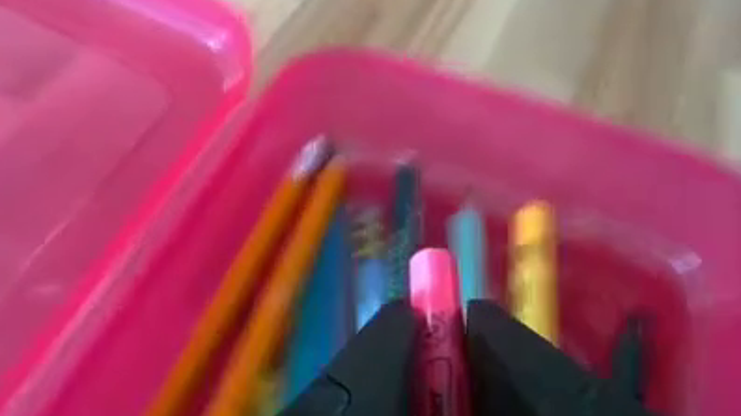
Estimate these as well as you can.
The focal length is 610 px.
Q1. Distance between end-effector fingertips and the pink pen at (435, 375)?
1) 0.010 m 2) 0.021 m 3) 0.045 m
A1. 2) 0.021 m

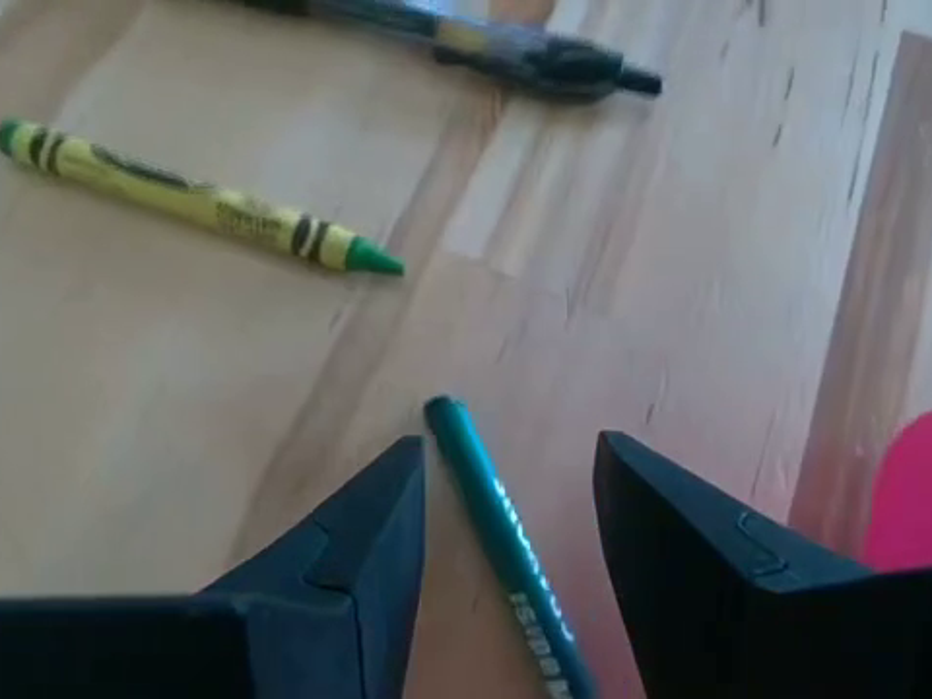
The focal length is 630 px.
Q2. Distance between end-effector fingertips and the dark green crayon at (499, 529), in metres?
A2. 0.015 m

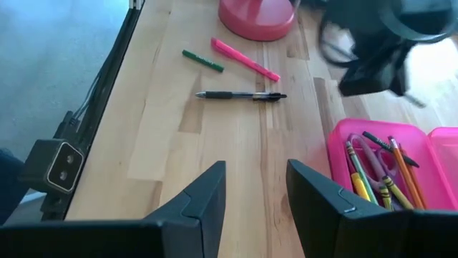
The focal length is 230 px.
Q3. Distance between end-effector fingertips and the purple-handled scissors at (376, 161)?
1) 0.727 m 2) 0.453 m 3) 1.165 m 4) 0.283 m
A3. 4) 0.283 m

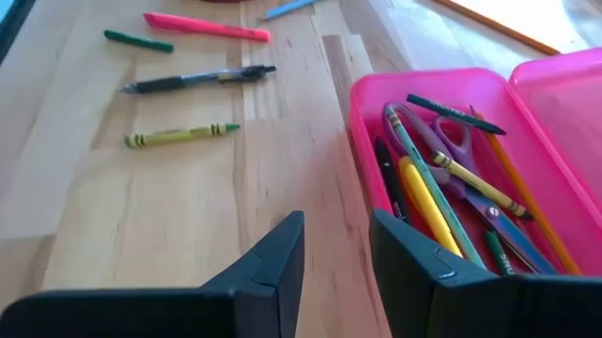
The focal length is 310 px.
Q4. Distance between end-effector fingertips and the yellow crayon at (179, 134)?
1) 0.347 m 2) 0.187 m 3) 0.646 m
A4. 2) 0.187 m

